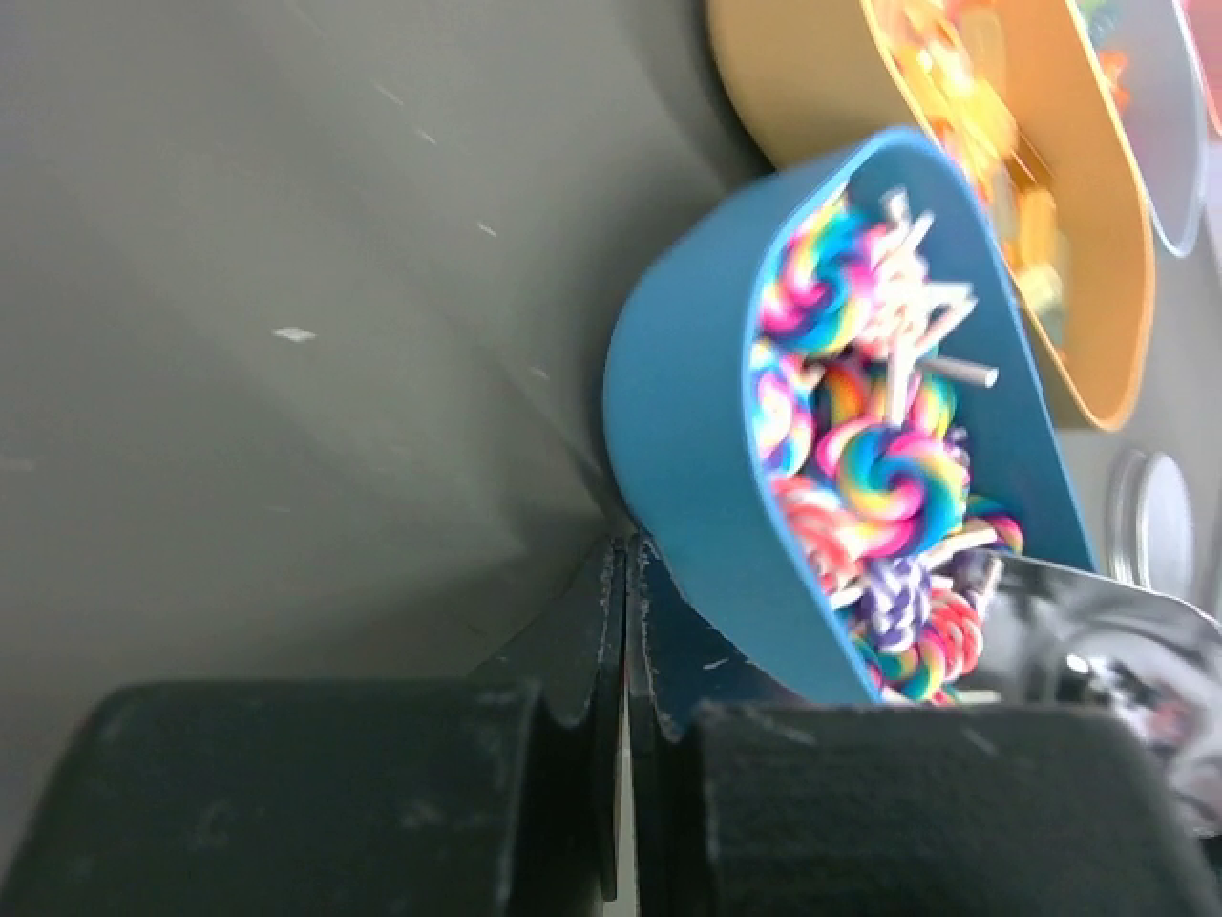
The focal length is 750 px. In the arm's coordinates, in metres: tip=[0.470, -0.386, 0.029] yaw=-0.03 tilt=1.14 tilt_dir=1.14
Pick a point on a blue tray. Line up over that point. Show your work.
Blue tray: at (676, 392)
Spot straight below the gripper: (625, 555)
Error right in the image: about -0.011 m (measured in the arm's xy plane; from this camera angle, the point appears right of the landing spot)
Error up in the image: about 0.028 m
Image right, in the arm's axes = (cos(yaw), sin(yaw)) = (cos(-0.03), sin(-0.03)) = (1.000, -0.030)
Image up, in the arm's axes = (-sin(yaw), cos(yaw)) = (0.030, 1.000)
Move = error right * image right + error up * image up = -0.011 * (1.000, -0.030) + 0.028 * (0.030, 1.000) = (-0.010, 0.028) m
Target = tip + move = (0.470, -0.386) + (-0.010, 0.028) = (0.460, -0.358) m
Distance to move = sqrt((-0.010)^2 + 0.028^2) = 0.030 m
Lined up to begin with (within 0.02 m)? 0.030 >= 0.02, so no
